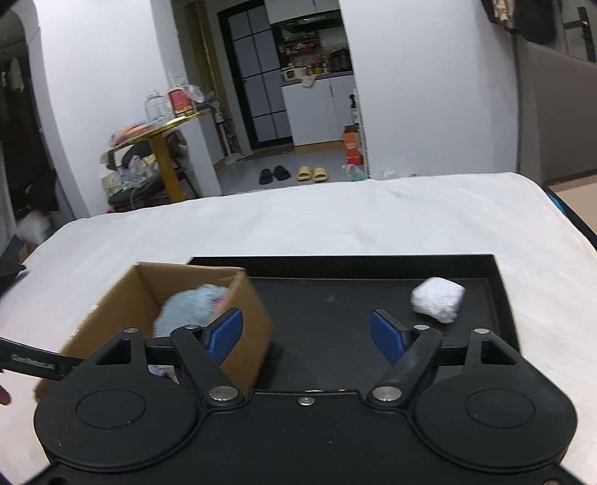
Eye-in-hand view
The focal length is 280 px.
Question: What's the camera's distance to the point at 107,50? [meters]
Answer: Approximately 1.018m

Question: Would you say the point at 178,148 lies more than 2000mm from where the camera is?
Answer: No

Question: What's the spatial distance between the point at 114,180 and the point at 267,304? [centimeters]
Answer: Approximately 152.0cm

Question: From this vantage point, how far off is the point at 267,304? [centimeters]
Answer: Approximately 29.7cm

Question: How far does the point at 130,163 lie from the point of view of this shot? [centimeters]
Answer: Approximately 131.2cm

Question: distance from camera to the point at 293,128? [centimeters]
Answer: Approximately 238.6cm

